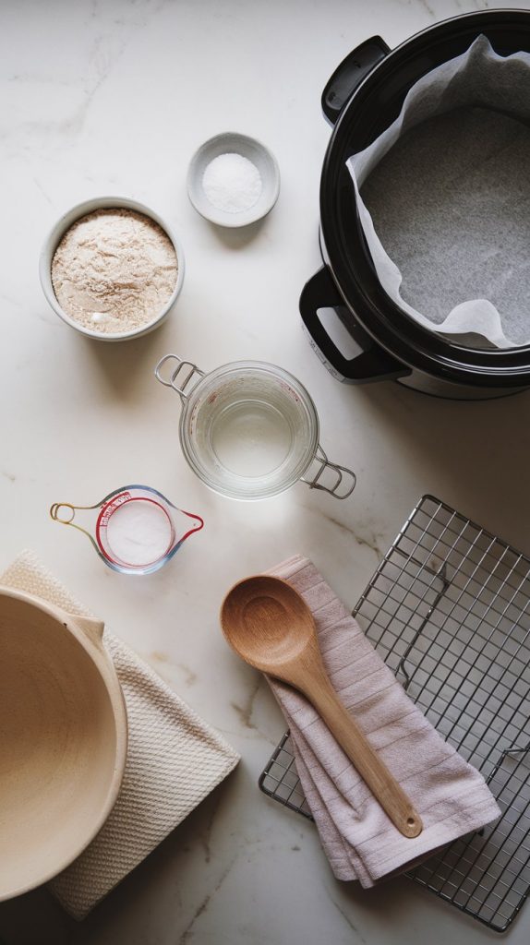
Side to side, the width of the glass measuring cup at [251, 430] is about 4.9 inches.
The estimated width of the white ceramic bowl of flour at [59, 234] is 5.0 inches.
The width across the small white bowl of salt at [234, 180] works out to 3.4 inches.
